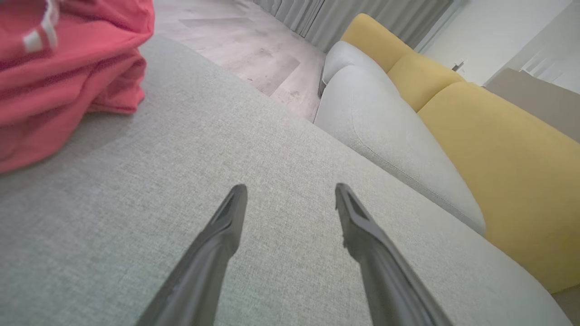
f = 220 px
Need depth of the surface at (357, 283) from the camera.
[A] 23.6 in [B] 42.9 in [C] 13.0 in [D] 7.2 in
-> [D]
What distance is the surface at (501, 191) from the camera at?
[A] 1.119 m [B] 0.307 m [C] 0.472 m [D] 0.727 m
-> [D]
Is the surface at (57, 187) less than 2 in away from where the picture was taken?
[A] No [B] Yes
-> [A]
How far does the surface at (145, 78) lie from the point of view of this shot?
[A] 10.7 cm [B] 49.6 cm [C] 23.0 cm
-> [C]
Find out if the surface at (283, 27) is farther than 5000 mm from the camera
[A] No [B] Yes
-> [A]
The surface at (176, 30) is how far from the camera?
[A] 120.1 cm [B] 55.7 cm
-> [A]
